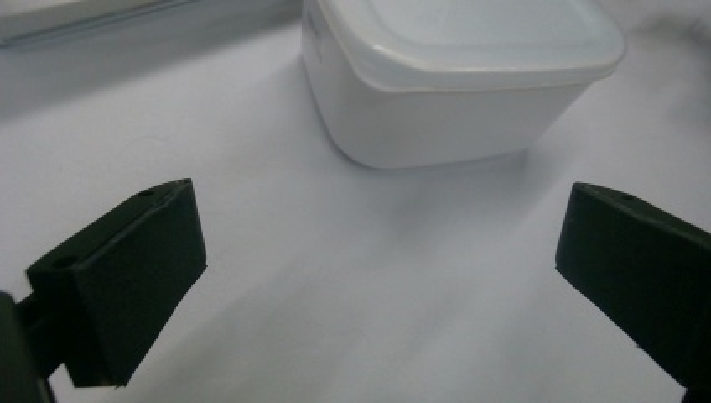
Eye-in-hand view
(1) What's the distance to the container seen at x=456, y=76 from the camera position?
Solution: 12.1 cm, roughly.
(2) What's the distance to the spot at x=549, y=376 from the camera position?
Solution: 13.3 cm, roughly.
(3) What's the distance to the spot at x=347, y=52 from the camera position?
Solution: 12.3 cm, roughly.
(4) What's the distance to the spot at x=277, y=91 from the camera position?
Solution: 18.5 cm, roughly.
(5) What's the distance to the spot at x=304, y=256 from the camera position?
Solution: 14.0 cm, roughly.
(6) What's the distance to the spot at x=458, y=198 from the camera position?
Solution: 17.1 cm, roughly.
